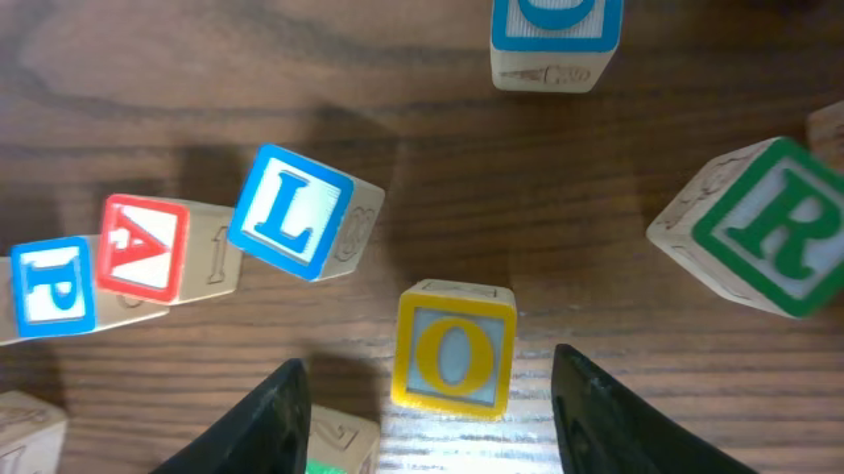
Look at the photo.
If a tape measure were stretched from the block at (x=306, y=211) to the blue-lettered cube at (x=555, y=38), which way would it unroll in the image, right or left?
right

A cursor meant for the yellow cube at (x=455, y=337) was placed on the block at (x=306, y=211) by mistake. Which direction, as seen in this photo, corrects it: left or right?
right

From which side should air be blown at the blue-lettered cube at (x=555, y=38) to move it away from the photo's middle, left or right?
left

Plotting raw top-origin pixel (x, y) centers on a standard y-up chart, which point sits nearer the chart's bottom, the blue-lettered cube at (x=555, y=38) or the yellow cube at (x=455, y=337)?
the blue-lettered cube

